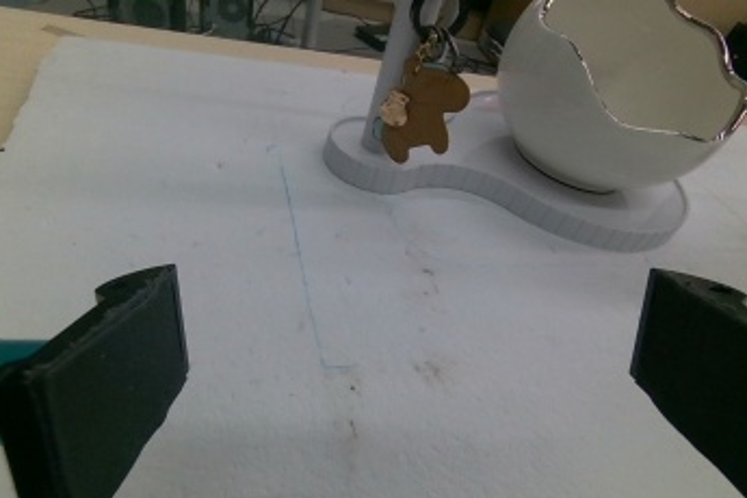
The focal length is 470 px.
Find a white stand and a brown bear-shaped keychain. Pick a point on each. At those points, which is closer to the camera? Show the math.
White stand: at (626, 221), depth: about 27.9 cm
Brown bear-shaped keychain: at (434, 94), depth: about 22.6 cm
Compare the depths: 22.6 < 27.9
Closer to the camera: brown bear-shaped keychain
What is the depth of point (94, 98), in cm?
26.5
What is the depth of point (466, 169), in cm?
27.6
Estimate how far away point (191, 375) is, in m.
0.16
